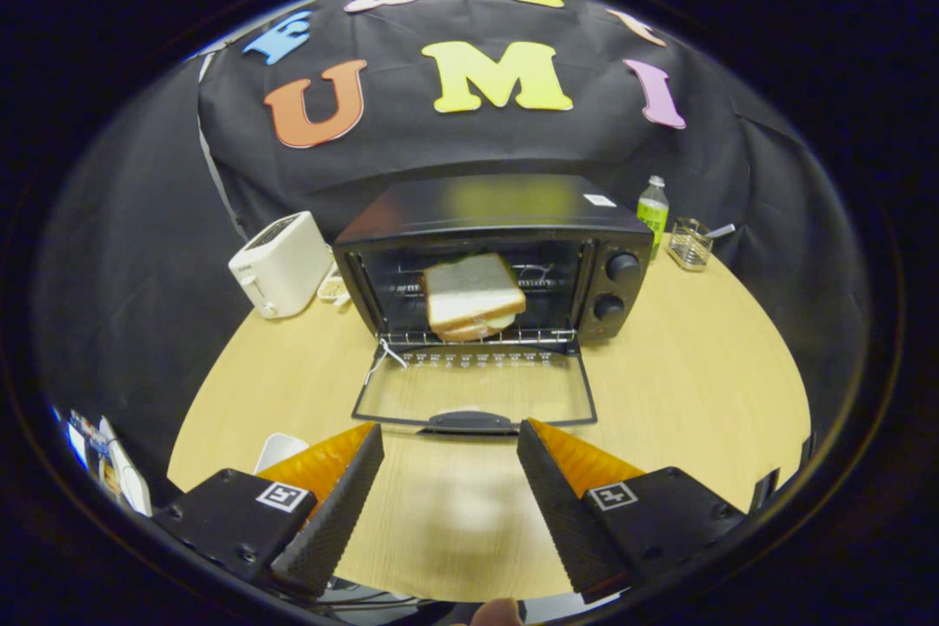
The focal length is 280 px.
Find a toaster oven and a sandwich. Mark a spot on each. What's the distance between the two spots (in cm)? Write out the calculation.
Toaster oven: pixel (439, 223), depth ≈ 26.0 cm
Sandwich: pixel (469, 288), depth ≈ 31.1 cm
Offset across the image ≈ 7.6 cm
Depth offset = 31.1 - 26.0 = 5.1 cm
Straight-line distance = sqrt(offset across the image^2 + depth offset^2) = sqrt(7.6^2 + 5.1^2) = 9.2 cm
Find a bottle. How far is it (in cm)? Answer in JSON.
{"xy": [651, 201], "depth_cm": 36.9}
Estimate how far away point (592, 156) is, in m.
0.528
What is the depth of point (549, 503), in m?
0.083
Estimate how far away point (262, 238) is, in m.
0.439
